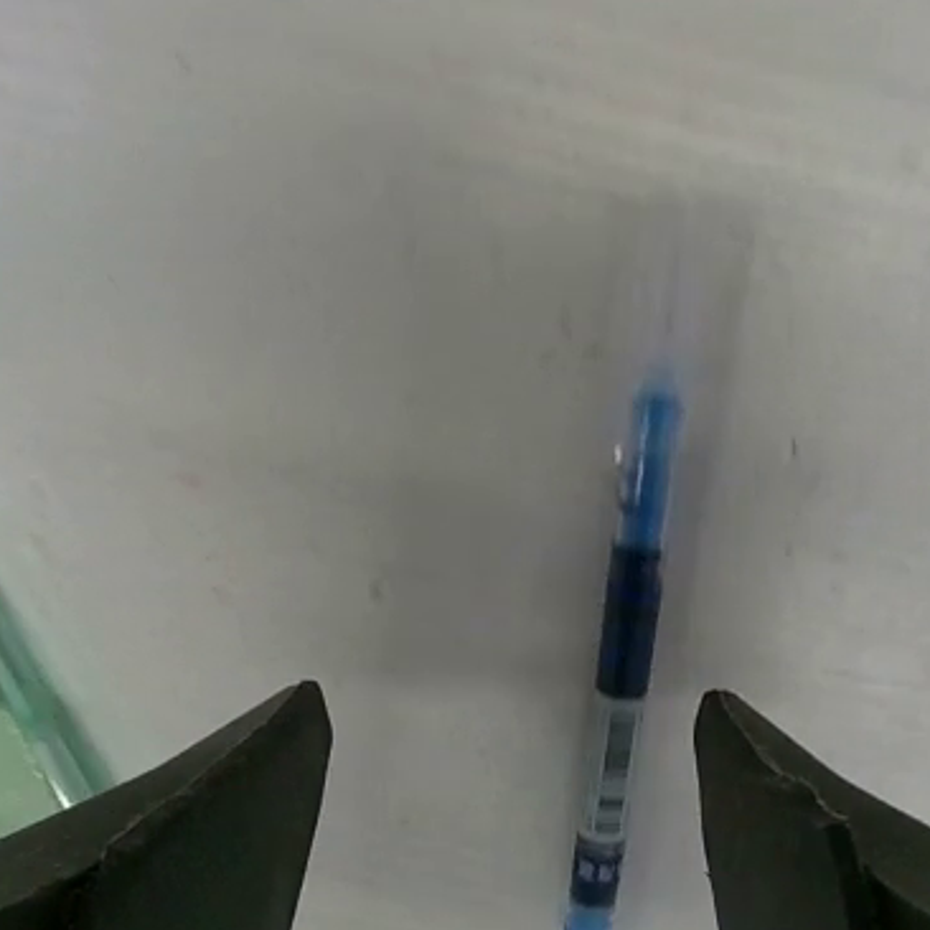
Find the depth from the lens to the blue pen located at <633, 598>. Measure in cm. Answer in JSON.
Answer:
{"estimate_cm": 17.5}
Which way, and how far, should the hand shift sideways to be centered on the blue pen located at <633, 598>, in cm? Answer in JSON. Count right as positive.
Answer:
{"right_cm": 2.0}
